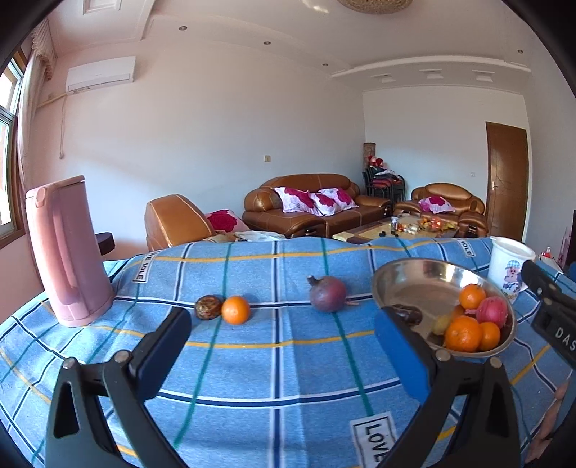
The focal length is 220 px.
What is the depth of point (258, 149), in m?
2.66
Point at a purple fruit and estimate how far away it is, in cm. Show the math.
Pixel: (328, 293)
Endpoints: (309, 294), (347, 294)
Apparent span = 347 - 309 = 38 px
Physical span ≈ 5.0 cm
Depth = focal length × physical span / apparent span = 220 × 5.0 / 38 = 28.9 cm
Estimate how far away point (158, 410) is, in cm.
13.7
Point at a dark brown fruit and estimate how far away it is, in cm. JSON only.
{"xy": [208, 307], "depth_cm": 27.7}
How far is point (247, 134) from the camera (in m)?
2.52
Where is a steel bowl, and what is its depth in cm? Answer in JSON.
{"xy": [407, 277], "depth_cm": 31.2}
